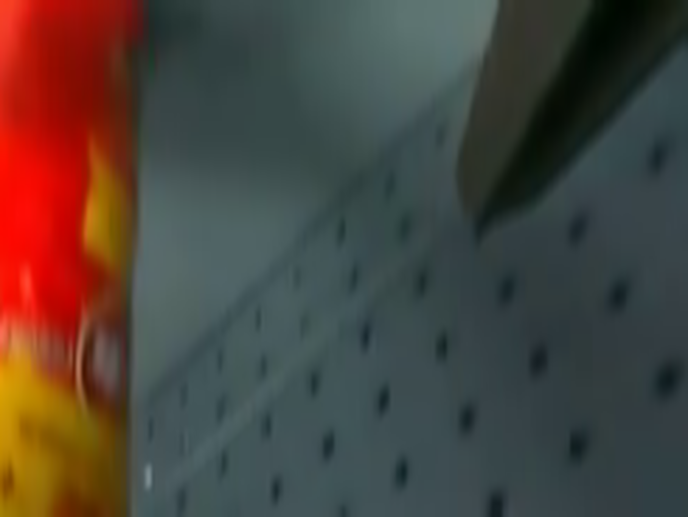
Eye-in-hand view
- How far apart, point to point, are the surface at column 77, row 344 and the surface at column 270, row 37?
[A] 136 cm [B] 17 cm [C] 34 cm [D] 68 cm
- B
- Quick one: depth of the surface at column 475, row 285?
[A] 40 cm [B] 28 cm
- B
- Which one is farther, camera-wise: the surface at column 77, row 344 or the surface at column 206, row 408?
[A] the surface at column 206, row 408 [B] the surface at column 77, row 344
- A
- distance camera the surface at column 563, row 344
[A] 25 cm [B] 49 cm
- A
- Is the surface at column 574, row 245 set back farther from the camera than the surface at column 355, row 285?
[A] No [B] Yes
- A
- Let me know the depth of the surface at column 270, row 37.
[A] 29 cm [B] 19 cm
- A
